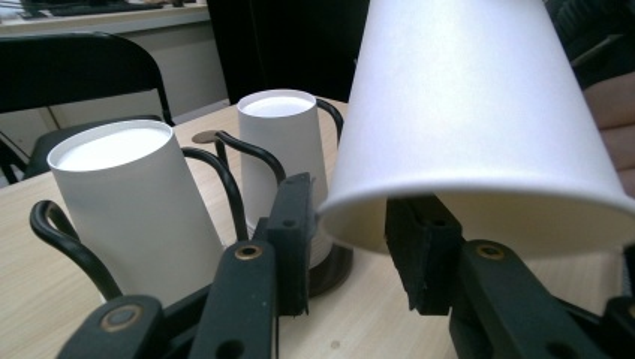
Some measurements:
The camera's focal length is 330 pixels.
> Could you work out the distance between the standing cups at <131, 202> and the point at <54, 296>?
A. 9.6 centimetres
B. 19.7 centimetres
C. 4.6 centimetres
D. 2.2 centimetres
B
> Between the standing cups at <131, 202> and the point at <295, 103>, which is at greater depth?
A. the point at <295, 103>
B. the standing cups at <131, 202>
A
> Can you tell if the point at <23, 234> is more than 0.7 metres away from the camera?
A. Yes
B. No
B
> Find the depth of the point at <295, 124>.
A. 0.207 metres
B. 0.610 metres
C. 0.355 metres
A
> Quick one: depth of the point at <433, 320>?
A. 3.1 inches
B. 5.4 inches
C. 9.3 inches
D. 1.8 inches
C
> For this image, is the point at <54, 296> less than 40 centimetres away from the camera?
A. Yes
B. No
A
